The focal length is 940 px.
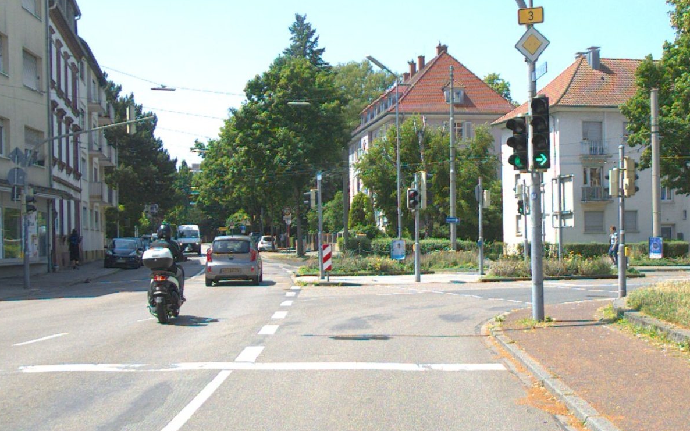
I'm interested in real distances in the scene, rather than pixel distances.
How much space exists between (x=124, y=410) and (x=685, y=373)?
5.34 meters

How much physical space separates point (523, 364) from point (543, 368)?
0.75 meters

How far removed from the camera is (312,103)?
63.6m

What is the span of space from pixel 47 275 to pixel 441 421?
34.0 meters

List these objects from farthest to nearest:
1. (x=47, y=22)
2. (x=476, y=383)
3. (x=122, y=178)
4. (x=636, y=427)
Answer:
(x=122, y=178), (x=47, y=22), (x=476, y=383), (x=636, y=427)

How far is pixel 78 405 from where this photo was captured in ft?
28.0

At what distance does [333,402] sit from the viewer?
27.7 ft

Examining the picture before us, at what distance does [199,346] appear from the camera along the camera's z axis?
12568mm

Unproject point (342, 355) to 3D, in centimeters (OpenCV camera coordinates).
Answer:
(-3, 164, 1158)

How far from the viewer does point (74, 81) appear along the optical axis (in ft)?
173

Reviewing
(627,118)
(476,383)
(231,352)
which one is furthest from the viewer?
(627,118)

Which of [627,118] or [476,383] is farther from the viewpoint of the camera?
[627,118]

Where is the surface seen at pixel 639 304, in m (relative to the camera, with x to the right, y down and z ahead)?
(4.59, 1.32, 14.36)

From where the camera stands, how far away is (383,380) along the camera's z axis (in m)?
9.54

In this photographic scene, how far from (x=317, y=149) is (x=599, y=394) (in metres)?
58.1

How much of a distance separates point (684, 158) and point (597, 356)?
45610 mm

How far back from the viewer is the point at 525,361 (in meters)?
10.9

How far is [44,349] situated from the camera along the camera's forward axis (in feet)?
42.1

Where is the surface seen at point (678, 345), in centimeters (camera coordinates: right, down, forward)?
(399, 148, 1098)

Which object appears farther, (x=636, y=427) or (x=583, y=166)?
(x=583, y=166)

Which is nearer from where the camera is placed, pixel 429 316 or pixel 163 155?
pixel 429 316

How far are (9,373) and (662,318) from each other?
8.35m

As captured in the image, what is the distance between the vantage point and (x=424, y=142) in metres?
64.7
